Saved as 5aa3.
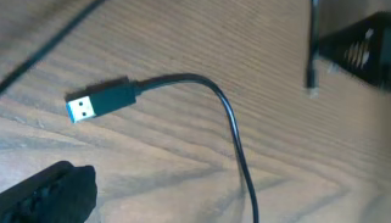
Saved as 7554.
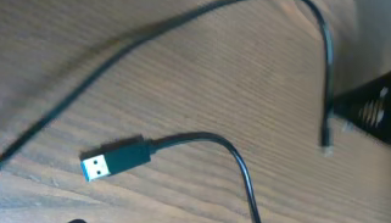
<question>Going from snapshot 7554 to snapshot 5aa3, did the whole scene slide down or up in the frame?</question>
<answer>Up.</answer>
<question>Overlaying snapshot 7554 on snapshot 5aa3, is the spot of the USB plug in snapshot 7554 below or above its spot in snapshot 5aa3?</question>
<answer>Below.</answer>
